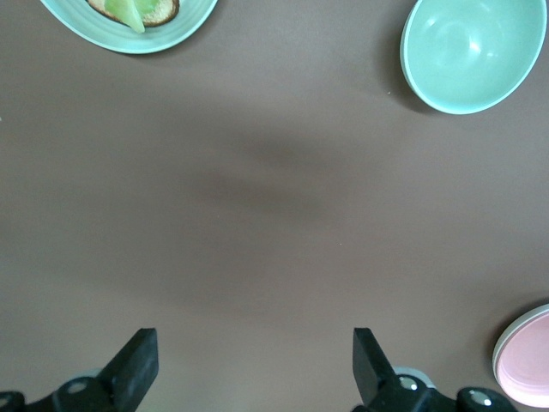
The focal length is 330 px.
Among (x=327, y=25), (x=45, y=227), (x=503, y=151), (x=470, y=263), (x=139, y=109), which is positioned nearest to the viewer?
(x=327, y=25)

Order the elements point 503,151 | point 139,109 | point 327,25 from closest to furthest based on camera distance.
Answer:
1. point 327,25
2. point 139,109
3. point 503,151

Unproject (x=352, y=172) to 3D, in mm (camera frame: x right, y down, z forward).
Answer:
(94, -46, 416)

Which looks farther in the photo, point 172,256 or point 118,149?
point 172,256

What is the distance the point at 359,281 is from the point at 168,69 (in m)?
0.369

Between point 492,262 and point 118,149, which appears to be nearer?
point 118,149

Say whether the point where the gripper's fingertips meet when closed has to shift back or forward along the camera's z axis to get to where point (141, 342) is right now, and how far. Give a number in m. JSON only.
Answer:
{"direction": "back", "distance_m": 0.030}

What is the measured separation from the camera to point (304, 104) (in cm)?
38.4

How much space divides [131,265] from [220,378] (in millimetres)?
243

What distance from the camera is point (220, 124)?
1.281ft

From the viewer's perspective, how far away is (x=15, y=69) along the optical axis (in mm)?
364

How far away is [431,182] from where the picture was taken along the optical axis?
0.422 meters

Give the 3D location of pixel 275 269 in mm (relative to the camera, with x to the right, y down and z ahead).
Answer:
(-2, 84, 467)

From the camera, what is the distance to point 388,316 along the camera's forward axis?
502 mm

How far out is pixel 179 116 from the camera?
1.268 ft

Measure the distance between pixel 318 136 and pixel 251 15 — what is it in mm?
148

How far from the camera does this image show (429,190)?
42.6 centimetres

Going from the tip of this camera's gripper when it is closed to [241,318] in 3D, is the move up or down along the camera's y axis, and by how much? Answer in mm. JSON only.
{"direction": "down", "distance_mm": 102}

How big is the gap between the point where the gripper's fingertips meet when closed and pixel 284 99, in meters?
0.288

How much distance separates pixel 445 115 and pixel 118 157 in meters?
0.396

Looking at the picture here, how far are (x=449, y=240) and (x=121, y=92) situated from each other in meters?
0.457

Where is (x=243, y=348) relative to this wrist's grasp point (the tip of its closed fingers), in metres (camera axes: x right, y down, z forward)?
(-0.043, 0.155, 0.356)

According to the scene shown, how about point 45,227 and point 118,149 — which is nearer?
point 118,149

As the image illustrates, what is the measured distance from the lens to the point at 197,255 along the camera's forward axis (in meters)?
0.455

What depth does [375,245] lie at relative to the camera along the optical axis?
0.455 meters

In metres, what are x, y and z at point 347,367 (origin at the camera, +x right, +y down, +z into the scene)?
(0.115, 0.258, 0.540)

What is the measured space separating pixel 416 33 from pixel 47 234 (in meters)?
0.509
